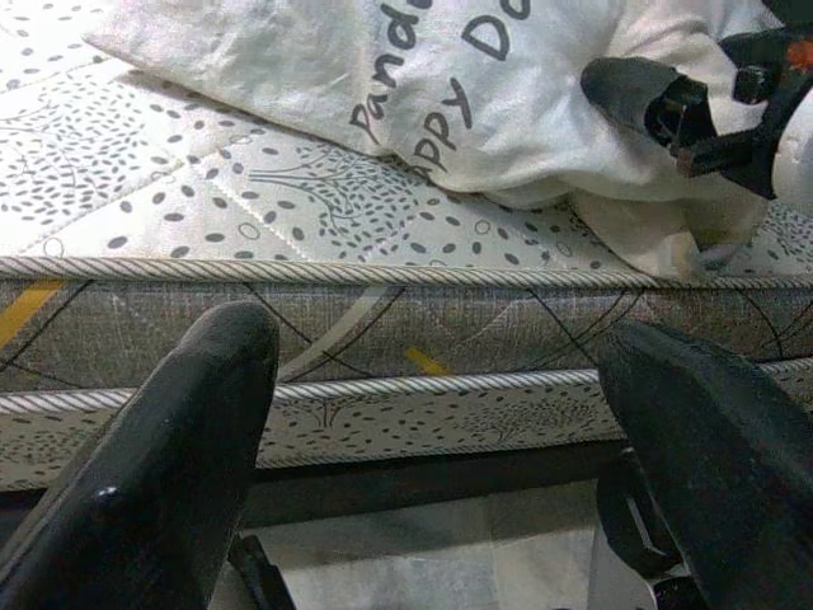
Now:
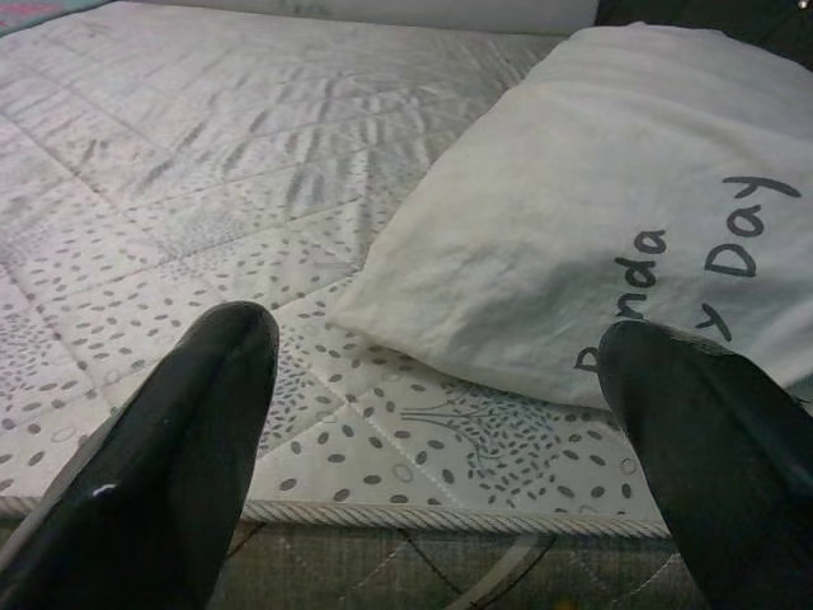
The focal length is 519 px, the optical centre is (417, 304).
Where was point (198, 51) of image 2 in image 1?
out of view
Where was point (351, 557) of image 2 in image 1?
[194, 311]
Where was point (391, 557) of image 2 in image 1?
hidden
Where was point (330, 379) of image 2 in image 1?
[169, 139]
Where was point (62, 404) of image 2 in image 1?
out of view
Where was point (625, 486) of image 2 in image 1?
[476, 243]
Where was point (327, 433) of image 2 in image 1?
[163, 193]
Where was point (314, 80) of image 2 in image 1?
out of view
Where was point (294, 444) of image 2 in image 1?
[123, 203]
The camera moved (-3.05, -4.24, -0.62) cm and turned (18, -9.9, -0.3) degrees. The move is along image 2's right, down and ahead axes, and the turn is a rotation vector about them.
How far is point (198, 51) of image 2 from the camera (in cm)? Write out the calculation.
In image 1: out of view, so can't triangulate
Depth by eye ≈ 92.7 cm
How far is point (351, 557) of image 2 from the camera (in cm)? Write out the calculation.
In image 1: (194, 311)
Lens distortion: small
With the camera's turn undone = (194, 311) rotated by (-18, 9.9, 0.3) degrees = (285, 474)
Disparity in y = 474 − 557 = -83 px
Pixels from centre = 474 − 304 = 170 px
Depth = (focal length × move down − pixels from centre × move ahead) ÷ disparity = (519 × (-4.24) − 170 × (-0.62)) ÷ (-83) = (-2200.56 − (-105.4)) ÷ (-83) = -2095.16 ÷ (-83) = 25.2 cm
